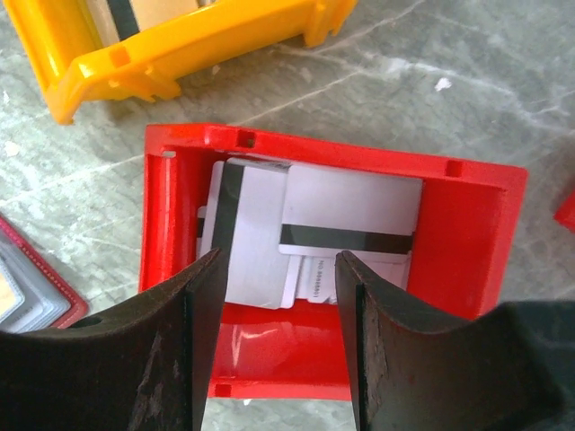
Taken left-right from the claw, the card at (338, 210) is located 0.030 metres right.
The approach-axis offset between the TCP and the card at (338, 210) is 0.057 metres.
